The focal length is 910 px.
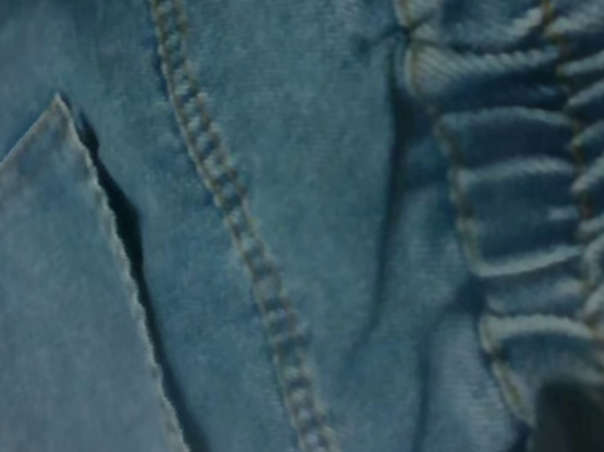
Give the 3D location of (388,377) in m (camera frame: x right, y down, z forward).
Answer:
(0.016, 0.028, 0.172)

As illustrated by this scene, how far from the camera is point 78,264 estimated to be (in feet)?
0.786

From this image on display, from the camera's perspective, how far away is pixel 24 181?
251 mm

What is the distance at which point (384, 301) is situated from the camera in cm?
16.8

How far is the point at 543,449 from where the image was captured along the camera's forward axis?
118 mm

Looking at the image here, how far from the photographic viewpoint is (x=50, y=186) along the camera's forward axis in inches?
9.51

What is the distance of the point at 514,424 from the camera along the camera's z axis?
5.74 inches

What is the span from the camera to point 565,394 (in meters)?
0.120

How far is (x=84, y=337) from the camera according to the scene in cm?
24.4

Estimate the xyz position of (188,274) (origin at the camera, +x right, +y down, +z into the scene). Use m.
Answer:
(-0.026, 0.011, 0.208)

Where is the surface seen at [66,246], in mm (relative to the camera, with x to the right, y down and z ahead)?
(-63, 5, 242)

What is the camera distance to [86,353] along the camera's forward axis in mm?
245
